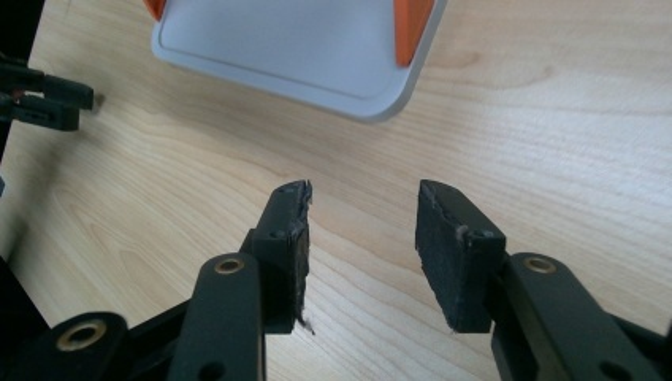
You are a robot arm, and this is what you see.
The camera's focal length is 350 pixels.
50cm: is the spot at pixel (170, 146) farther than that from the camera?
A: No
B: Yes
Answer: A
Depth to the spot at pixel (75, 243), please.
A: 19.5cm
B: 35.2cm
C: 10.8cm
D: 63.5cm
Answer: B
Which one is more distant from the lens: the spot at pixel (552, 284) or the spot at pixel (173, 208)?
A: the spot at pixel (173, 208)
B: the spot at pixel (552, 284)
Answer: A
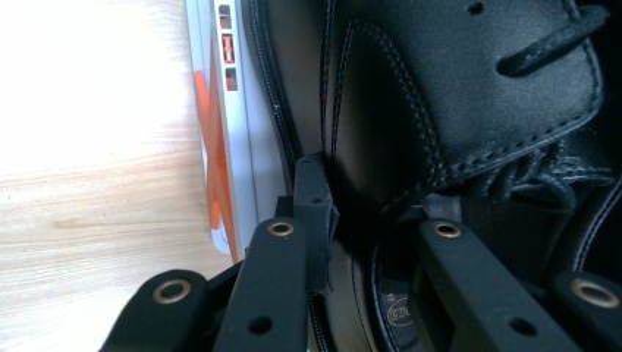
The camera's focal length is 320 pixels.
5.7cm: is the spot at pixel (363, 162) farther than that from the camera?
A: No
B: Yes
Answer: B
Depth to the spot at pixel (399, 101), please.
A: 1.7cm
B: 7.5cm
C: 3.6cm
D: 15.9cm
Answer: B
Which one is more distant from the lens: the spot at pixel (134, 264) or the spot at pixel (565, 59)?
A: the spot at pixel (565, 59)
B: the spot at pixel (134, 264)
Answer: B
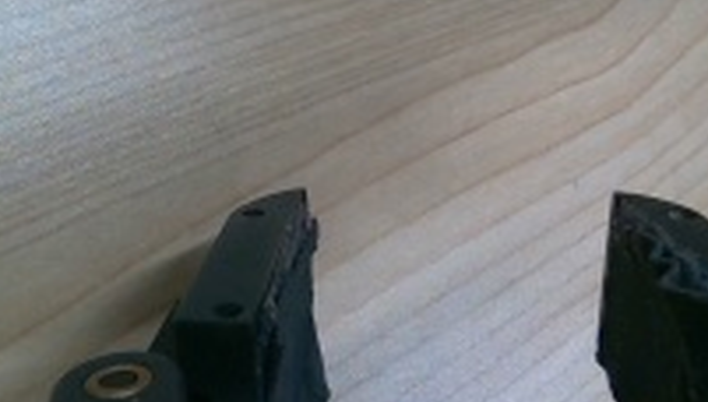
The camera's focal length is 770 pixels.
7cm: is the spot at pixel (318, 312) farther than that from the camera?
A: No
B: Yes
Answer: B
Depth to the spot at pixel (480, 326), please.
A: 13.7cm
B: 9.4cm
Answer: A
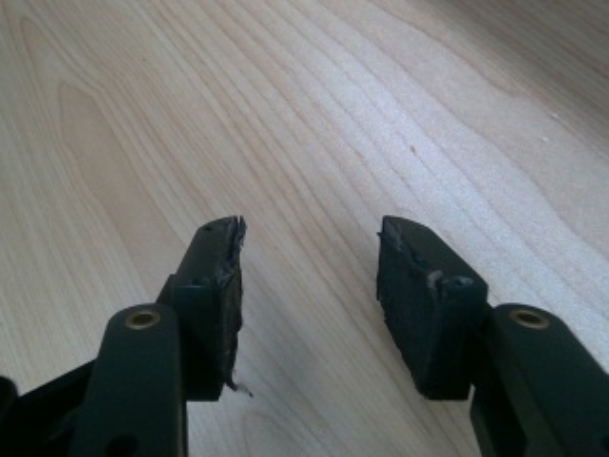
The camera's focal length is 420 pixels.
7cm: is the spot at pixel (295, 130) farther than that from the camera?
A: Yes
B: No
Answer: A
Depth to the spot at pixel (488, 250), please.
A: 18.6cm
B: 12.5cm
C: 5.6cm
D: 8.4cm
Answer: B
